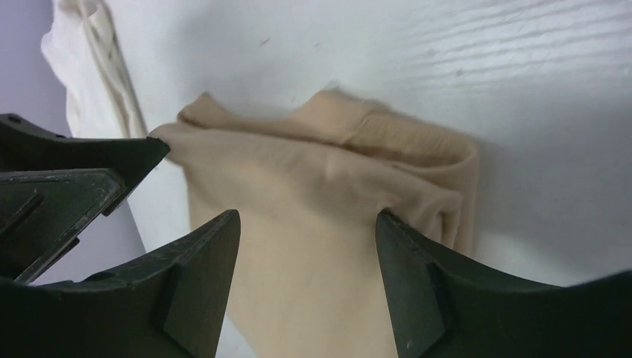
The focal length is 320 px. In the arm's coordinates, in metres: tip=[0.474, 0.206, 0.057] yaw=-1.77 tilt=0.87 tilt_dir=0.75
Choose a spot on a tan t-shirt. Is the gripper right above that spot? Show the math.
Tan t-shirt: at (320, 171)
Where the gripper would land: (338, 202)
Error right in the image ~ -0.015 m
Error up in the image ~ 0.011 m
Image right, in the arm's axes = (cos(yaw), sin(yaw)) = (cos(-1.77), sin(-1.77)) = (-0.198, -0.980)
Image up, in the arm's axes = (-sin(yaw), cos(yaw)) = (0.980, -0.198)
Move = error right * image right + error up * image up = -0.015 * (-0.198, -0.980) + 0.011 * (0.980, -0.198) = (0.014, 0.013) m
Goal = tip + move = (0.474, 0.206) + (0.014, 0.013) = (0.488, 0.219) m
Distance to move = sqrt(0.014**2 + 0.013**2) = 0.019 m
Lined up (within 0.02 m)? 0.019 < 0.02, so yes
